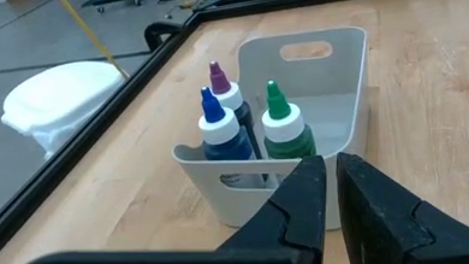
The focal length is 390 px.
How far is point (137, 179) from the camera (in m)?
0.42
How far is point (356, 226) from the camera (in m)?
0.09
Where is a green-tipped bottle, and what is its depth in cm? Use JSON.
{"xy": [289, 141], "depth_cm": 26.5}
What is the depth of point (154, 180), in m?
0.41
